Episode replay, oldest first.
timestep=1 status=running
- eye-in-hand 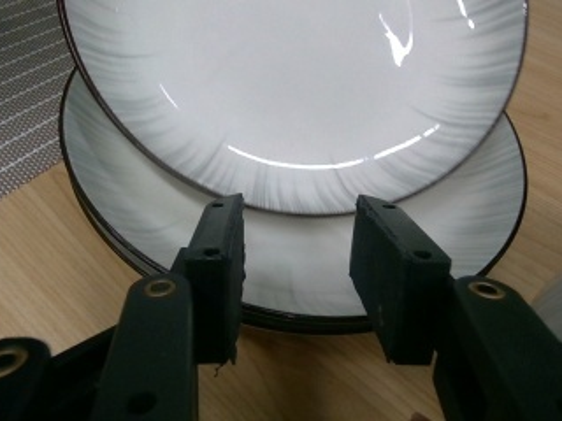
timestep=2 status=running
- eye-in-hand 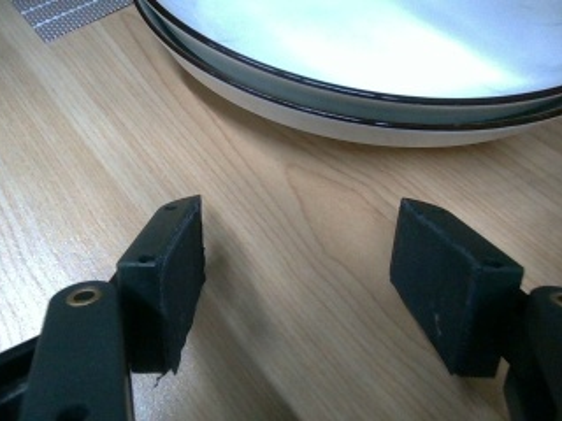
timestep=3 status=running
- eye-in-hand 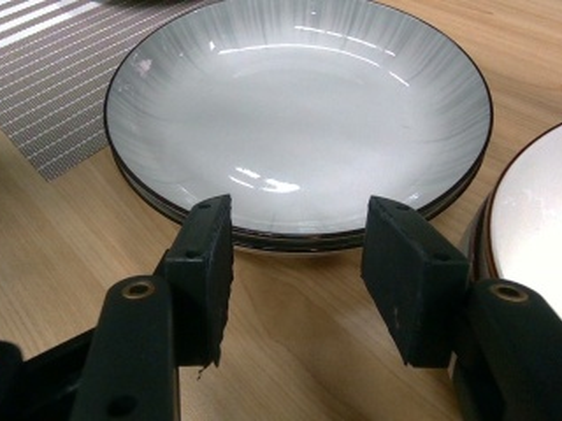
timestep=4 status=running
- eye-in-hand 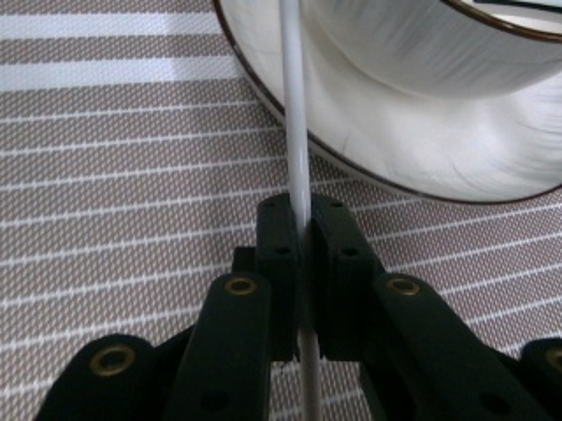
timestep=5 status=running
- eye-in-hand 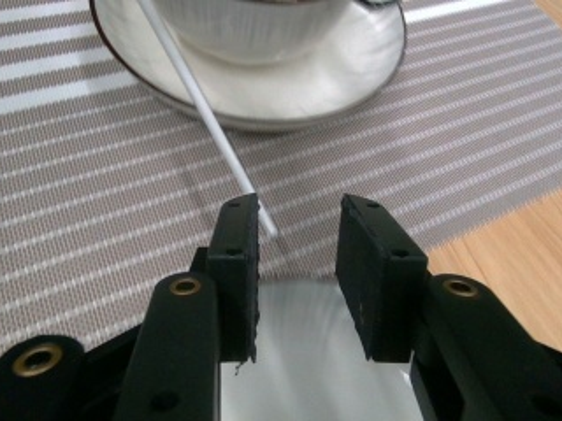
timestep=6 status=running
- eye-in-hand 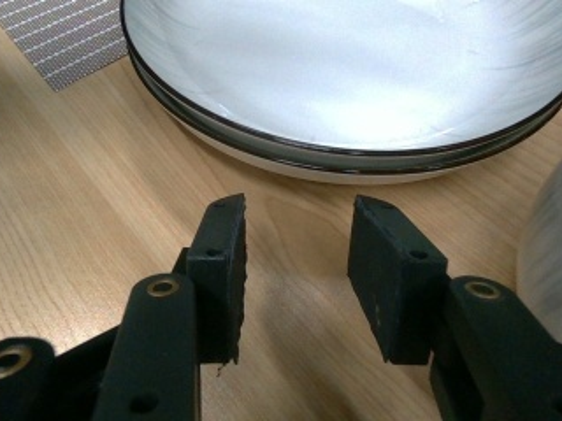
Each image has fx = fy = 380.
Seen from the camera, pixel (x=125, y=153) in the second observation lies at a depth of 126 mm.
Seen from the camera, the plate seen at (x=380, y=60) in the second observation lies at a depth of 140 mm.
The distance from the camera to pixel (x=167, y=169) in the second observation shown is 124 mm.
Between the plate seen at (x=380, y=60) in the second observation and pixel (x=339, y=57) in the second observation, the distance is 15 mm.
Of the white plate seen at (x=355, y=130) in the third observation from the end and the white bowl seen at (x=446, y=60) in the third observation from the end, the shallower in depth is the white bowl.
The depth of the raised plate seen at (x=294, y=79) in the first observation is 173 mm.
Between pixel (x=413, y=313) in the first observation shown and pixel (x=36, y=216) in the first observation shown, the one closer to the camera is pixel (x=413, y=313) in the first observation shown.
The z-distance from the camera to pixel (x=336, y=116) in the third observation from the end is 155 mm.
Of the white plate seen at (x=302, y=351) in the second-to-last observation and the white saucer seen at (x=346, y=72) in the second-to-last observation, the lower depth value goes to the white plate.
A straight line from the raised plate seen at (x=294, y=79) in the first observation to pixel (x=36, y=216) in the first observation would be 124 mm long.
